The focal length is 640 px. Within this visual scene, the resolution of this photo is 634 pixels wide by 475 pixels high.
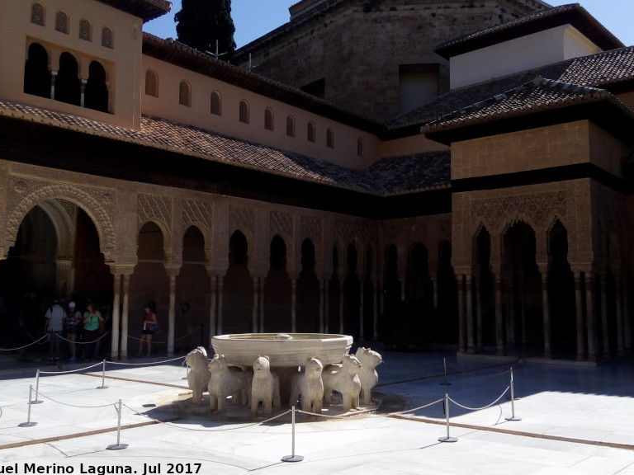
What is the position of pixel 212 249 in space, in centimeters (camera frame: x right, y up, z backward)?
(-267, -31, -1633)

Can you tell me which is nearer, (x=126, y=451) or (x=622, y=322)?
(x=126, y=451)

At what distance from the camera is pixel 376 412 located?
8.31m

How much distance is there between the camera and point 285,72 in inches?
1272

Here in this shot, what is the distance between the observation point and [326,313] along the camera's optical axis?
65.5ft

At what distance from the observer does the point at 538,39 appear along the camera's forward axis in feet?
74.2

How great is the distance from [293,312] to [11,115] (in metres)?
9.73

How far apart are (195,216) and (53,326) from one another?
425 cm

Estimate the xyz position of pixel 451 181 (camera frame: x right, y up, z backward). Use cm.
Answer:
(360, 152, -1721)

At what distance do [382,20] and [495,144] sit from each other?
48.6 ft

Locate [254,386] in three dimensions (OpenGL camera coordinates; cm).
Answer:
(-76, -182, -781)

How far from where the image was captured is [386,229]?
2121cm

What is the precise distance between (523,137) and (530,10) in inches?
671

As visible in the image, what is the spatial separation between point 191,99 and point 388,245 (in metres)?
7.90

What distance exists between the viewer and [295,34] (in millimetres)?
31647

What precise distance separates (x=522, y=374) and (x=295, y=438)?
763 centimetres

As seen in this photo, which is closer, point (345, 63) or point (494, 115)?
point (494, 115)

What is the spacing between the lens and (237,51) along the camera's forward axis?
34738mm

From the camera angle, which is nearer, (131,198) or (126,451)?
(126,451)

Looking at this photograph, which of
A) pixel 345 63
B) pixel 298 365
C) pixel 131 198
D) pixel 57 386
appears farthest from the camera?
pixel 345 63

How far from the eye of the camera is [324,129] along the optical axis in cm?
2249

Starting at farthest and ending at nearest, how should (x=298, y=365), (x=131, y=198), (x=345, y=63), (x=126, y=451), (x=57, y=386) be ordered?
(x=345, y=63)
(x=131, y=198)
(x=57, y=386)
(x=298, y=365)
(x=126, y=451)

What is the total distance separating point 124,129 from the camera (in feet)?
47.9
